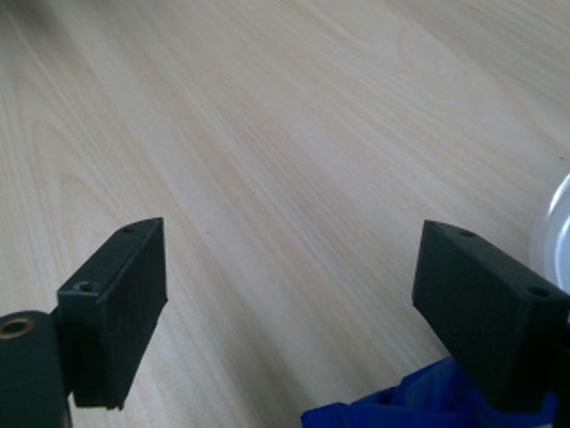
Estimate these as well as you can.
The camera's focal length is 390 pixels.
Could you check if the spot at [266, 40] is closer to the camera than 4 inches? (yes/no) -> no
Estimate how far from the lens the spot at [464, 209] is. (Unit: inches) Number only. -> 6.1
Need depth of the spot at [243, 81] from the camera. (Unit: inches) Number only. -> 7.6
